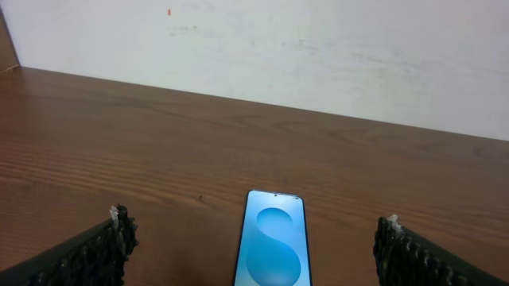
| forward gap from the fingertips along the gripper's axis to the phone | 12 centimetres |
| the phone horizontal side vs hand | right |
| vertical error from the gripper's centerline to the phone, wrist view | down: 15 centimetres |
